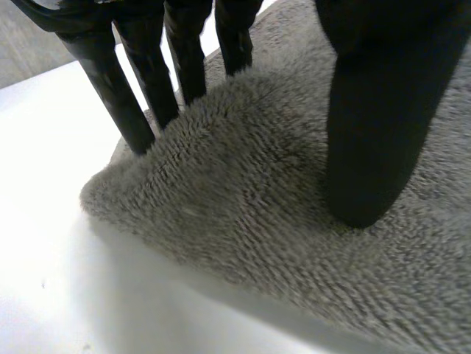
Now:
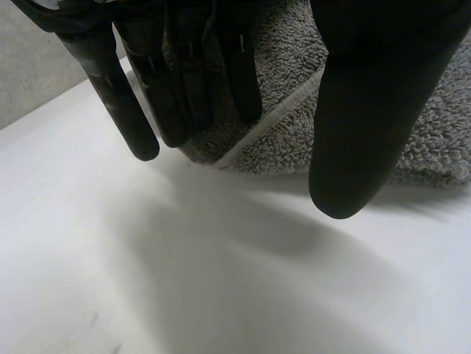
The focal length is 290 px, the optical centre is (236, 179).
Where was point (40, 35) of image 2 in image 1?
out of view
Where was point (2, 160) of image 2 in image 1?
out of view
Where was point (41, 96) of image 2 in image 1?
out of view
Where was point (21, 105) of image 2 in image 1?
out of view
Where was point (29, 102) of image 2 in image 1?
out of view
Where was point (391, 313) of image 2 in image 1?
out of view
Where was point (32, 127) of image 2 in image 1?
out of view
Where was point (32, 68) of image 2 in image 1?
out of view
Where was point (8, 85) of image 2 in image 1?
out of view
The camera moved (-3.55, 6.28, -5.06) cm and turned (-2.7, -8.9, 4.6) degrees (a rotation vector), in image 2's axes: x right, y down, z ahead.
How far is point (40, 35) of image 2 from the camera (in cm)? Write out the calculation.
Same point in image 1: out of view, so can't triangulate
Depth by eye: about 54.4 cm
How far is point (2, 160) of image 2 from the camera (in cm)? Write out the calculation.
Same point in image 1: out of view, so can't triangulate
Depth by eye: about 39.9 cm
